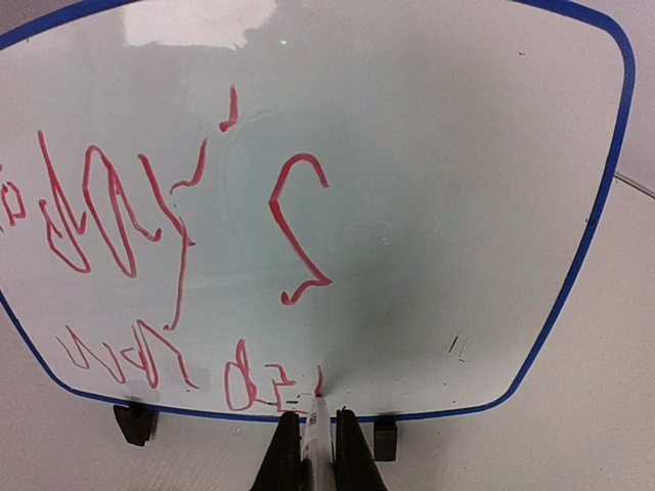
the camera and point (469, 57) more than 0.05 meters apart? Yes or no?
Yes.
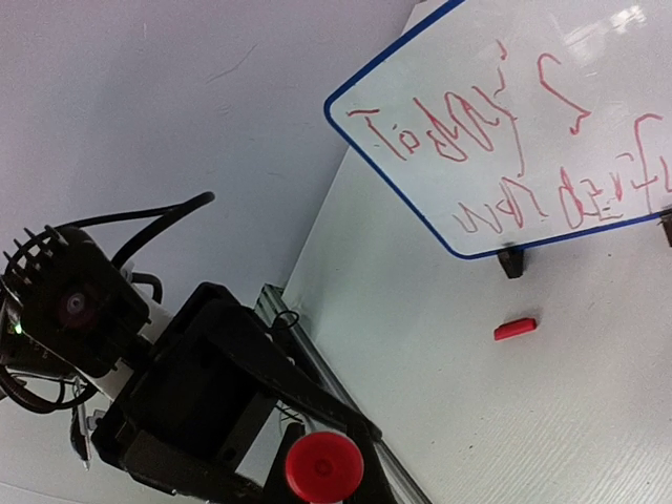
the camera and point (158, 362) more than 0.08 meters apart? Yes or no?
Yes.
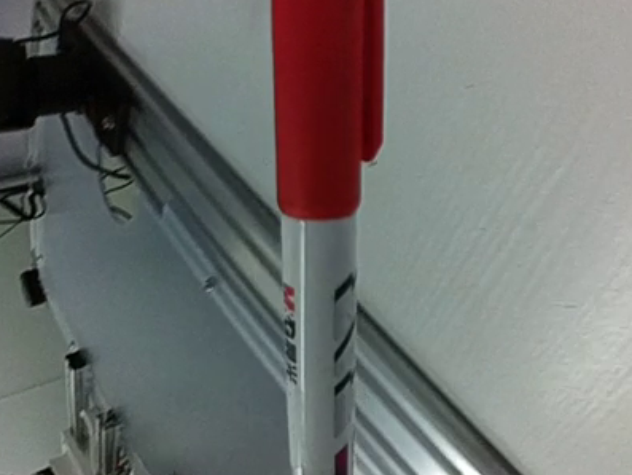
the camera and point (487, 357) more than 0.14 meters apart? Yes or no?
Yes.
